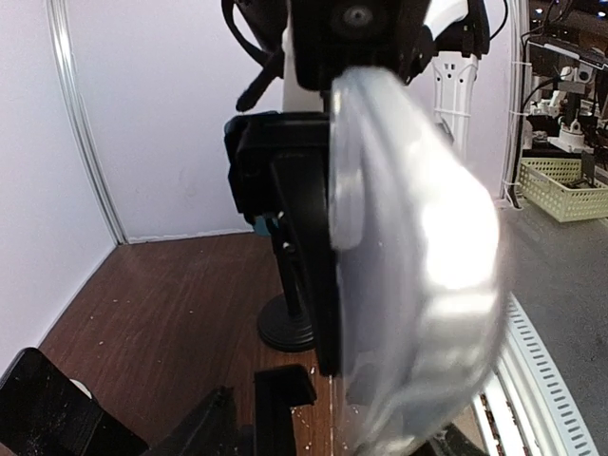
Judging by eye, the spot at (583, 246) is 485 mm from the camera.
The estimated depth of the spot at (134, 284) from the camera is 571 mm.
Of the spot at (218, 424) and the spot at (519, 440), the more remote from the camera is the spot at (519, 440).
The actual distance between the spot at (216, 162) and the spot at (159, 19) is close to 357 mm.
The spot at (216, 162) has a depth from the camera of 687 mm.
Checking the spot at (47, 369) against the spot at (159, 19), the one with less depth is the spot at (47, 369).
The direct distance between the spot at (134, 284) and the spot at (583, 246) works out to 912 mm.
Measured point to point, the spot at (47, 369) and the spot at (519, 440) are 429 mm apart.
